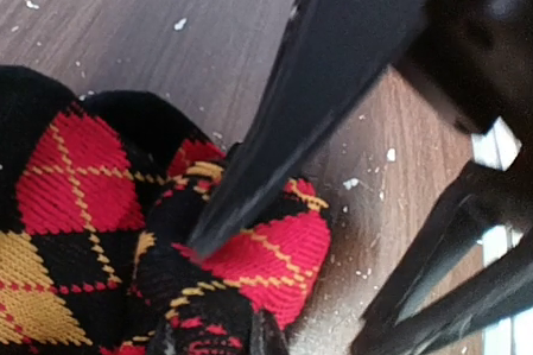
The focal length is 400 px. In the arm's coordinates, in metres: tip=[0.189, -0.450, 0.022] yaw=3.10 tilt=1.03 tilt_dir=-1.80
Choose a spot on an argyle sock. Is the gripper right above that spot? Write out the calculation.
Argyle sock: at (18, 191)
Going straight down, the gripper lands at: (216, 329)
Gap right in the image: about -0.055 m
Gap up in the image: about 0.032 m
Image right, in the arm's axes = (cos(yaw), sin(yaw)) = (cos(3.10), sin(3.10)) = (-0.999, 0.042)
Image up, in the arm's axes = (-sin(yaw), cos(yaw)) = (-0.042, -0.999)
Move = gap right * image right + gap up * image up = -0.055 * (-0.999, 0.042) + 0.032 * (-0.042, -0.999) = (0.054, -0.034) m
Target = tip + move = (0.189, -0.450) + (0.054, -0.034) = (0.243, -0.484) m
Length of the move = sqrt(0.054^2 + (-0.034)^2) = 0.064 m
Lined up (within 0.02 m)? 0.064 >= 0.02, so no
